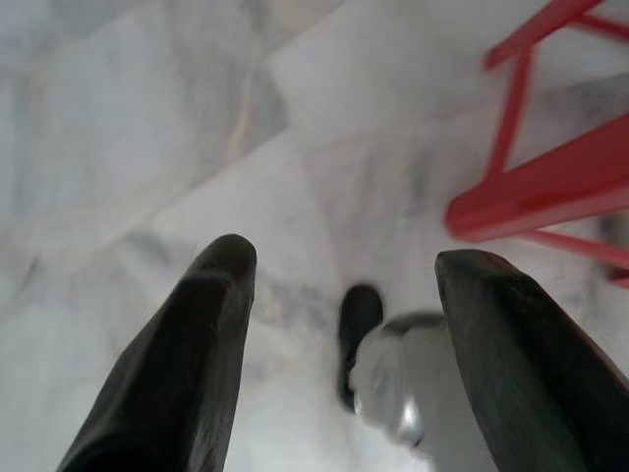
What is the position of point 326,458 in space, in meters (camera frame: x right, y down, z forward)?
(0.013, 0.354, 0.619)

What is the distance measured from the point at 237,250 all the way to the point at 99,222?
66.0 centimetres

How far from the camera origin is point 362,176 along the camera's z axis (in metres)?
0.66

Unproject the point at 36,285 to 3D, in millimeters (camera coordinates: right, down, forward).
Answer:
(-467, 86, 651)

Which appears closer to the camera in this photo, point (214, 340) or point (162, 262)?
point (214, 340)

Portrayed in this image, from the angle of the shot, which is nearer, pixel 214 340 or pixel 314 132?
pixel 214 340

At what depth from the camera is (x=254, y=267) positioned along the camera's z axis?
104 mm

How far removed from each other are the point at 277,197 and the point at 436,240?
270mm

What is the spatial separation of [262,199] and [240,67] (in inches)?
9.08

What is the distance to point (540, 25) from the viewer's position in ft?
1.80

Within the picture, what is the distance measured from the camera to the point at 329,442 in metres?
0.62

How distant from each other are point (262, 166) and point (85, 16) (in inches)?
19.05

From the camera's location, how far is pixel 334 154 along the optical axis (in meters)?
0.66

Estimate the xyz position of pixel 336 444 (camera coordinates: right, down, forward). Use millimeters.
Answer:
(28, 333, 621)

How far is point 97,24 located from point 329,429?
2.749 feet

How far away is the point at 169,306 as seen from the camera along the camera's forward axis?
68 millimetres

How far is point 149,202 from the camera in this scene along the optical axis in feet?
2.16

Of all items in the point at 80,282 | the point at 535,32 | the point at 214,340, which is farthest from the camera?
the point at 80,282

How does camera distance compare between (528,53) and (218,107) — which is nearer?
(528,53)

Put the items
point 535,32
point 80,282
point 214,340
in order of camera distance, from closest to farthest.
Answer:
point 214,340
point 535,32
point 80,282

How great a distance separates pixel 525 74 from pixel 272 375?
582 millimetres

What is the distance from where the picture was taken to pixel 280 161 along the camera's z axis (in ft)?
2.16

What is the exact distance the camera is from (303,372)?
0.63 meters
